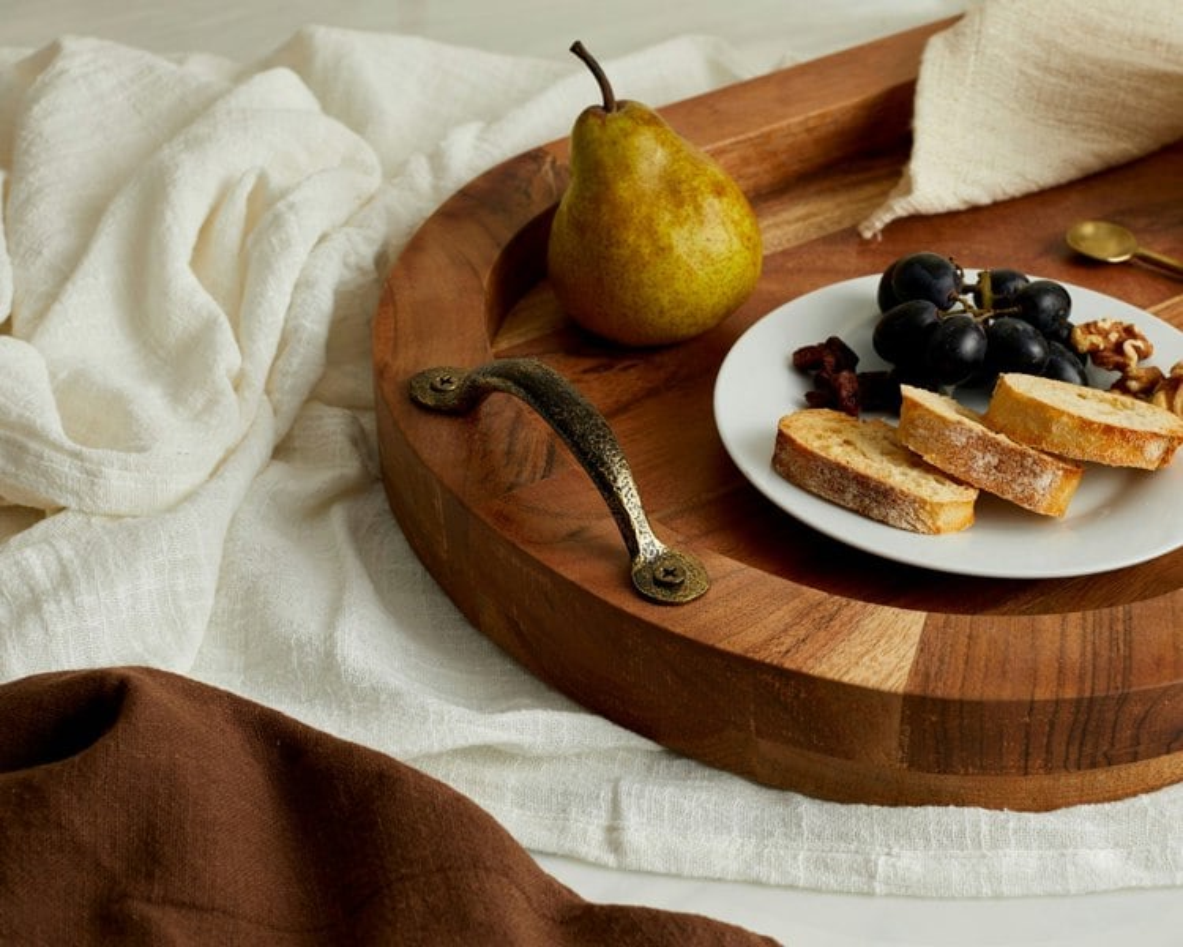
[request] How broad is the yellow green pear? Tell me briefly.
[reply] The span of the yellow green pear from edge to edge is 3.0 inches.
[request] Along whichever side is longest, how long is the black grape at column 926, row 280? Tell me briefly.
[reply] A ruler laid along the black grape at column 926, row 280 would read about 1.0 inches.
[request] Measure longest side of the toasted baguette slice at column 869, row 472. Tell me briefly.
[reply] The longest measurement of the toasted baguette slice at column 869, row 472 is around 2.8 inches.
